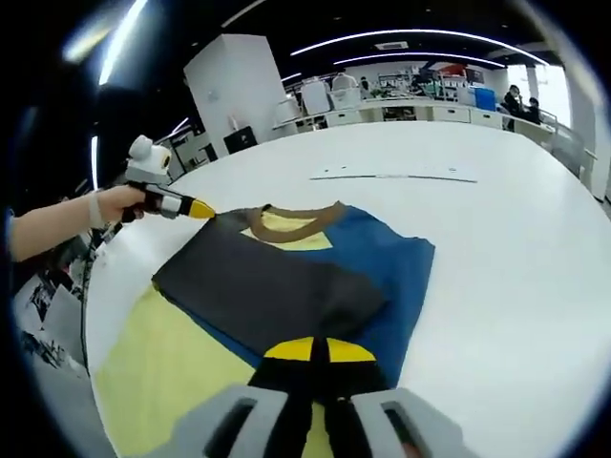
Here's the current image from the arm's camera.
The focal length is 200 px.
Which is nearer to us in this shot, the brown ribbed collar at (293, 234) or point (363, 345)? Point (363, 345), I think.
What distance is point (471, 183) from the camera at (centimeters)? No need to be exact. The depth is 23 cm.
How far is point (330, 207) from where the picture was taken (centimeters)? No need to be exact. Around 25 cm.
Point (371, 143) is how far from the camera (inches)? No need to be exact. Depth: 18 in.
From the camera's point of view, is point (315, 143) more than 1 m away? no
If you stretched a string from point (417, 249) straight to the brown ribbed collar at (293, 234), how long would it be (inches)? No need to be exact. Approximately 5 in.
